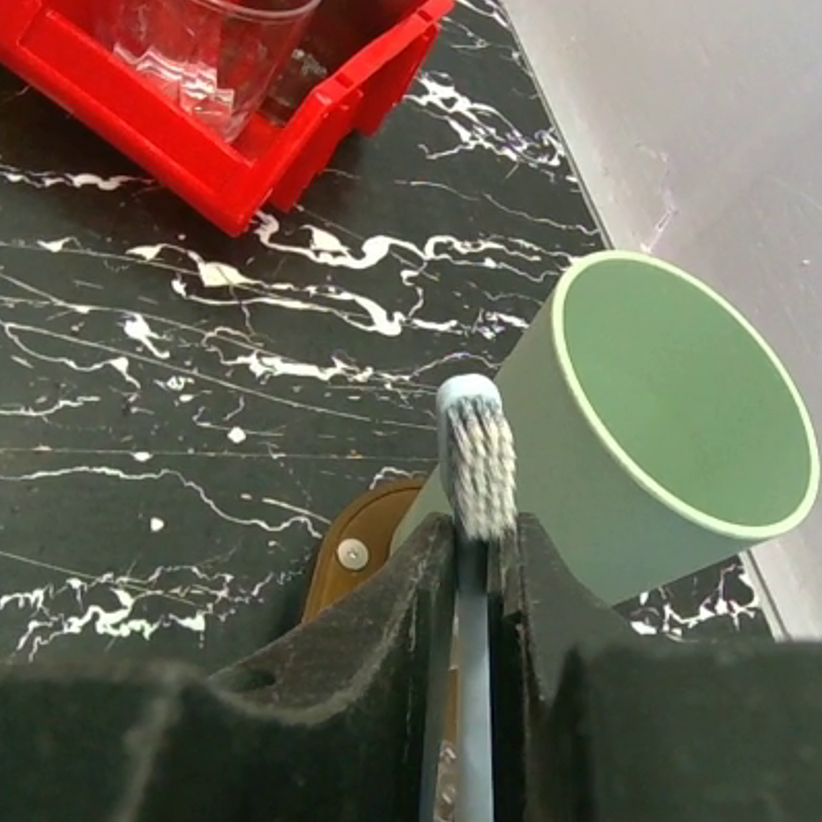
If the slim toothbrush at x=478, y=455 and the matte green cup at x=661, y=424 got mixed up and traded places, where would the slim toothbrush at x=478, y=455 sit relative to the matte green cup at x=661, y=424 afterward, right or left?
Right.
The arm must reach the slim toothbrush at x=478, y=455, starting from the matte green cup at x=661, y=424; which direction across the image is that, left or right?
Left.
